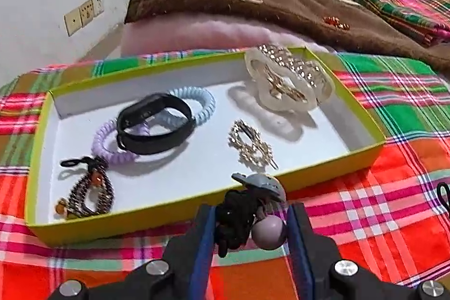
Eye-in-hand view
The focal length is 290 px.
Where would you grab the shallow green-rimmed box at x=321, y=144, its right or left side, to pull it in toward the middle of the image?

left

To shove the shallow green-rimmed box at x=321, y=144 toward the middle of the image, which side of it do you press on, left or right?

right

